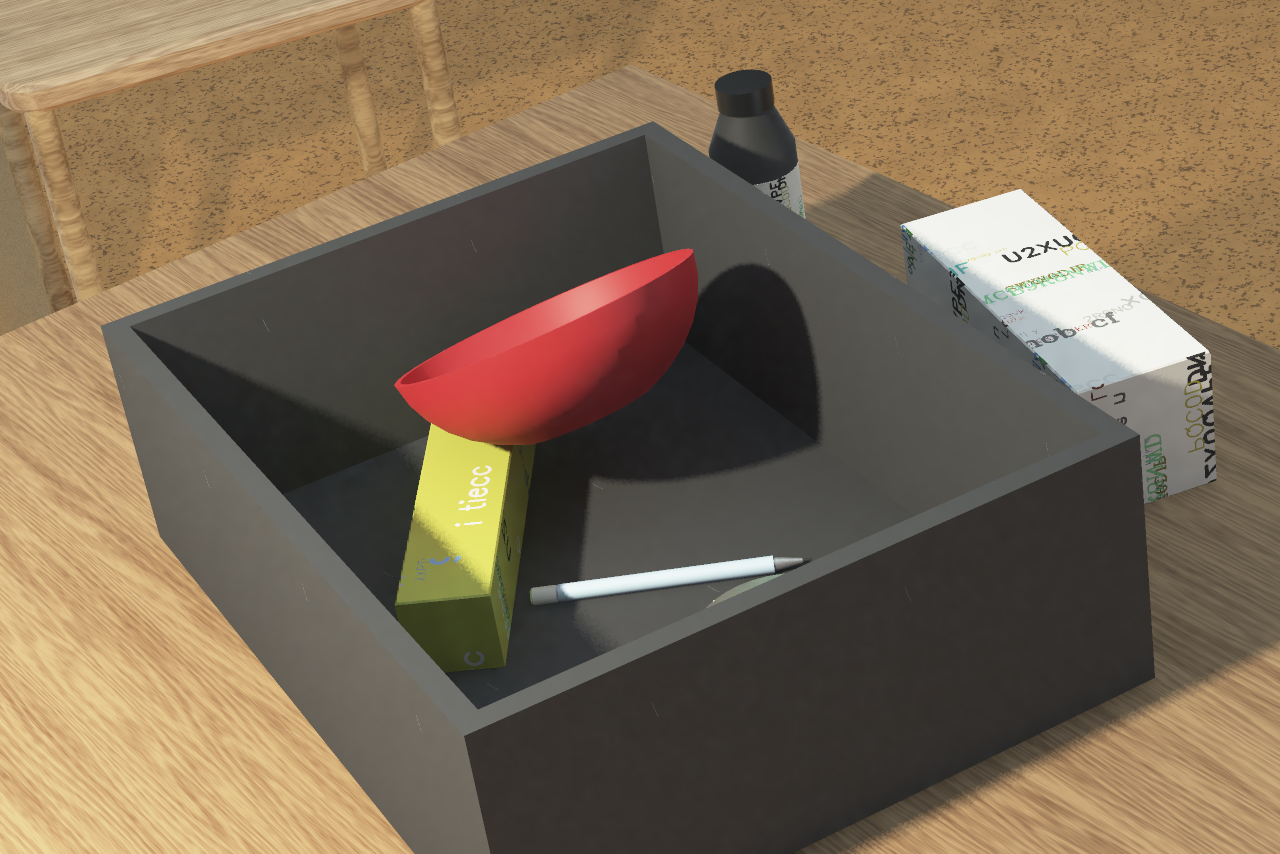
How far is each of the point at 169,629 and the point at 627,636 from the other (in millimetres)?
224

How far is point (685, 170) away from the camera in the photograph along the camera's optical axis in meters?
1.38

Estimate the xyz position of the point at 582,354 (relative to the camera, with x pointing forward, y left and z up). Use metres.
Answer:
(1.232, 0.025, 0.032)

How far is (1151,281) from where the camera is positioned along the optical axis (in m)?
2.90

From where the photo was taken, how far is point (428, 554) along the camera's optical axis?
1249mm

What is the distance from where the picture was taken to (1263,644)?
117.8 cm

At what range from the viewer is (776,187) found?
4.785 feet

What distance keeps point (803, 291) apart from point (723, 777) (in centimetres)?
31.2

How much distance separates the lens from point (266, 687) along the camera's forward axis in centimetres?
125.7

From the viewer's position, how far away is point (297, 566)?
1.14 m

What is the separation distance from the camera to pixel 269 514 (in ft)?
3.77

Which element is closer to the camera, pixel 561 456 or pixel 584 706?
pixel 584 706

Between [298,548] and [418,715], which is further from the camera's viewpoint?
[298,548]

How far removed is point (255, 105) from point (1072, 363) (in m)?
2.50

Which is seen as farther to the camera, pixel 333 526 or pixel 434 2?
pixel 434 2

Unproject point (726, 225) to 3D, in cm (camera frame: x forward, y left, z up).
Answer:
(135.8, -4.2, 9.8)

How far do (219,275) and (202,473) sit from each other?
1.311ft

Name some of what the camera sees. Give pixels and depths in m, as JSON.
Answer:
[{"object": "pen", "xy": [662, 579], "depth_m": 1.265}, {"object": "bowl", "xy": [562, 359], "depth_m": 1.230}]
